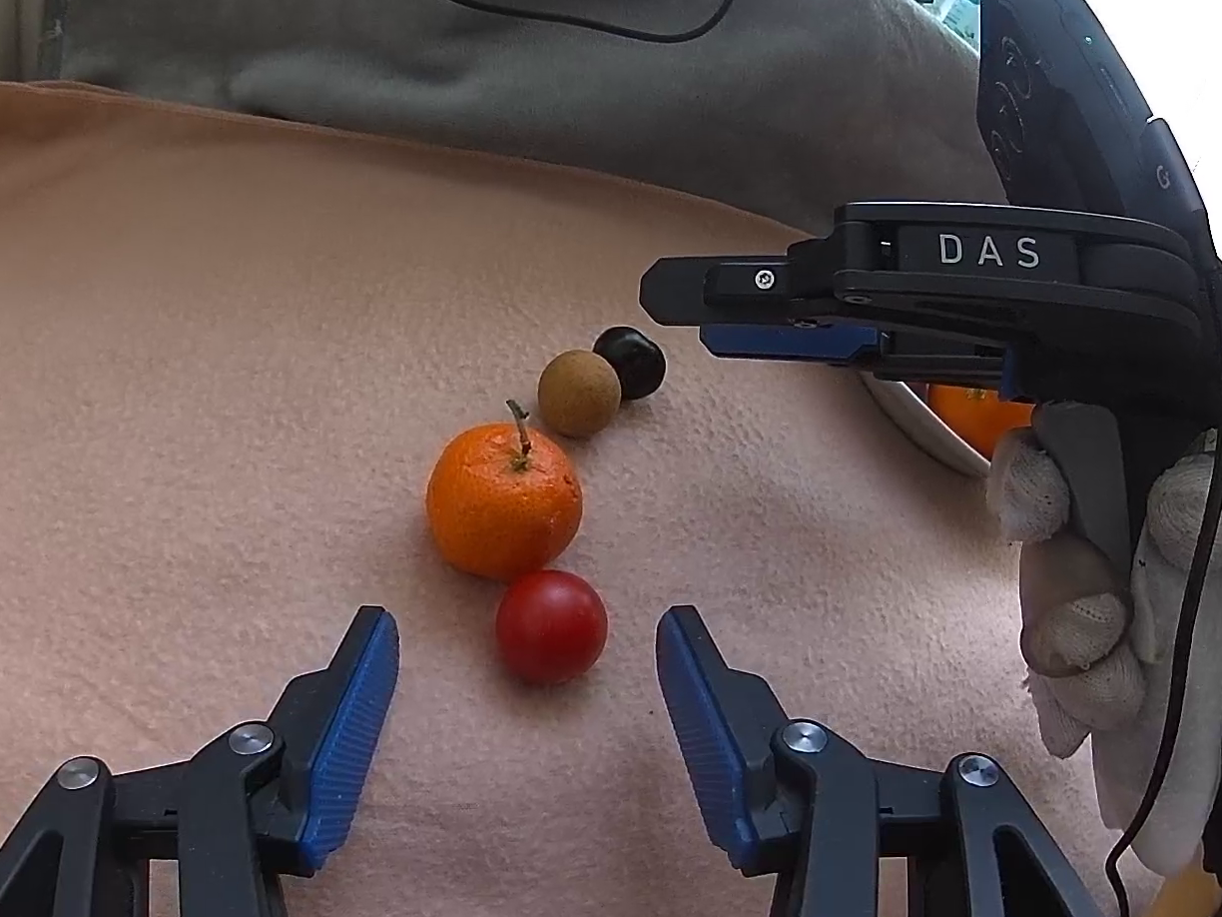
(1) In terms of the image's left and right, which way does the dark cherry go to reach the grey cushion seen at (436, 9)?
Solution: left
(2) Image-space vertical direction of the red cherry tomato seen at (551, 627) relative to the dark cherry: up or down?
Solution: down
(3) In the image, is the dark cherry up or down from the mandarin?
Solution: up
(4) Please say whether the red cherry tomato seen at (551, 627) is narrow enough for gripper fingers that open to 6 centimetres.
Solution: yep
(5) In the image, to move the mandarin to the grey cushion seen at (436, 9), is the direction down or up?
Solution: up
